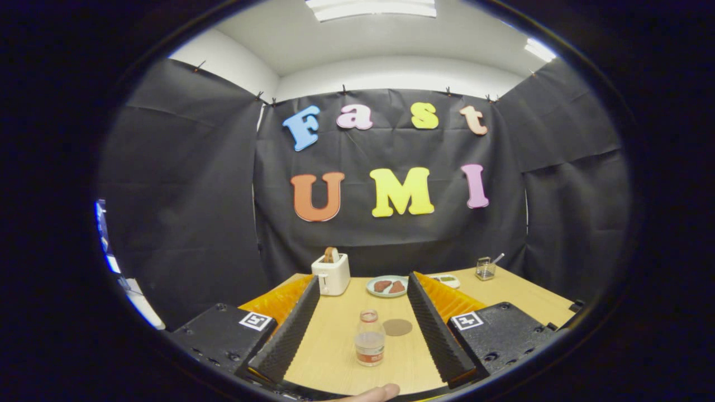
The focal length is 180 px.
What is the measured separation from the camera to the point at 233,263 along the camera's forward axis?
2.576 feet

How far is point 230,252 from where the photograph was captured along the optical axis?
78.7 centimetres

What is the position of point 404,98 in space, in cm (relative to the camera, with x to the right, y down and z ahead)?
(29.7, -88.2, 104.1)

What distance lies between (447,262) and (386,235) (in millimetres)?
409

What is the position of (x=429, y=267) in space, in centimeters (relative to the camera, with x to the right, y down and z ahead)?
(37.6, 38.4, 93.1)

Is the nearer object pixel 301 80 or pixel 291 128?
pixel 291 128

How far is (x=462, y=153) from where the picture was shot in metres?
0.980

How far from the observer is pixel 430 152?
3.310 feet

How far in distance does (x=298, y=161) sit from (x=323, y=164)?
0.174 metres

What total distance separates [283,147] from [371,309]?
3.782 ft

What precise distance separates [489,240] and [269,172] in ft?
4.783

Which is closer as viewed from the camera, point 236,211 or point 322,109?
point 236,211

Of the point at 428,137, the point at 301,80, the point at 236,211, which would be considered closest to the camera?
the point at 236,211

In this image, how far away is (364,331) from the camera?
25.4 cm

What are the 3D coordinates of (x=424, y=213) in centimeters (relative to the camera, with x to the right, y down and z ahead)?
(34.4, 3.1, 96.6)

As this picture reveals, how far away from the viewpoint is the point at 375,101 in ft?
3.470

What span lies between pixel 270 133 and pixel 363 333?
1.350m

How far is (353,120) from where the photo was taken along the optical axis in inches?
41.79

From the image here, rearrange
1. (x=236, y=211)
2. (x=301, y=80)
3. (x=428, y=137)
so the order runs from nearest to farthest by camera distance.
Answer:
(x=236, y=211), (x=428, y=137), (x=301, y=80)

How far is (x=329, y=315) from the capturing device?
1.647 ft

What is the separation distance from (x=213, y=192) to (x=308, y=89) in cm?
121.4

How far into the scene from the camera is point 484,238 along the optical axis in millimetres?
920

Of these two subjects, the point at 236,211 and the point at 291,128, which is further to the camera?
the point at 291,128
